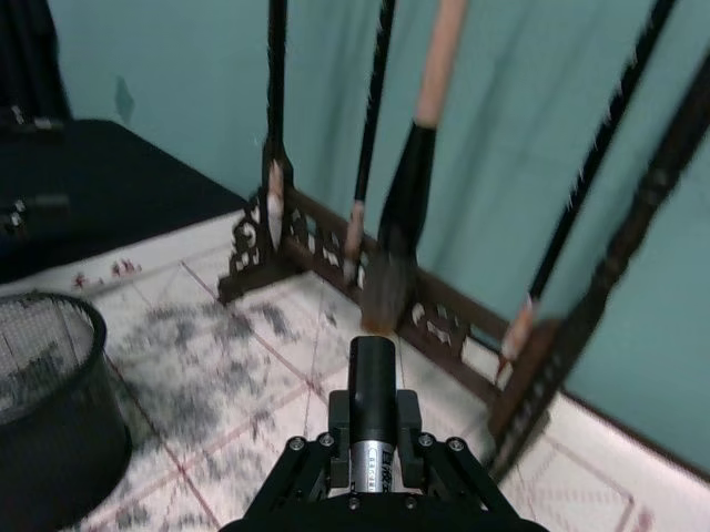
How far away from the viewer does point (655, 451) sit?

Somewhere near 30.3 cm.

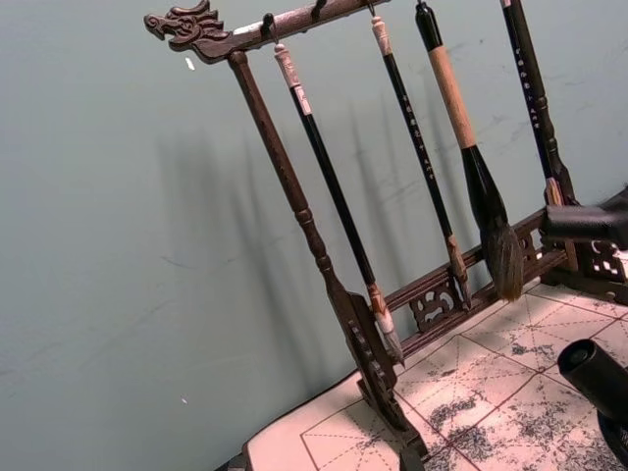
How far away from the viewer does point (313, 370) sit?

Somewhere near 52.6 cm.

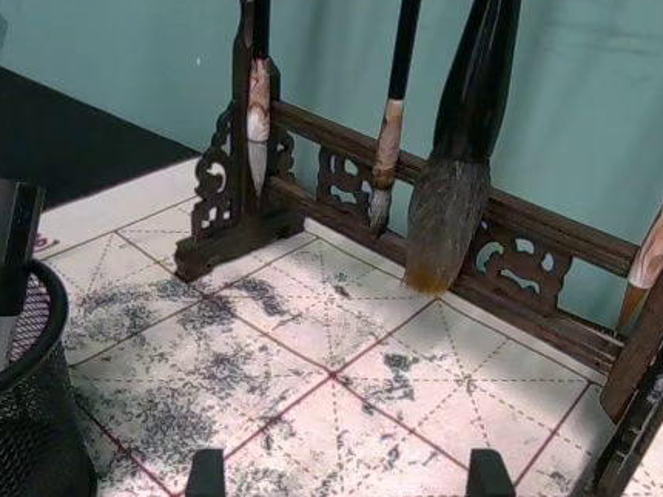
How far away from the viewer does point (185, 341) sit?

Somewhere near 32.5 cm.

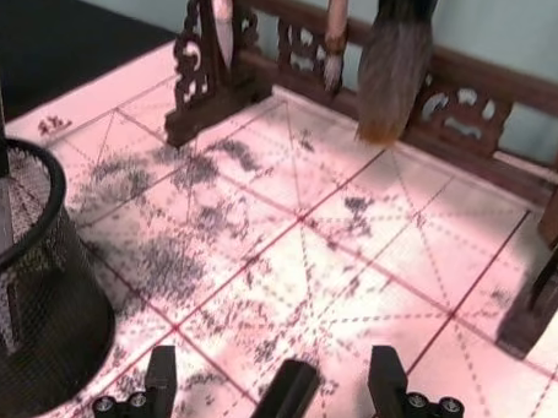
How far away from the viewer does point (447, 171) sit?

Somewhere near 33.2 cm.

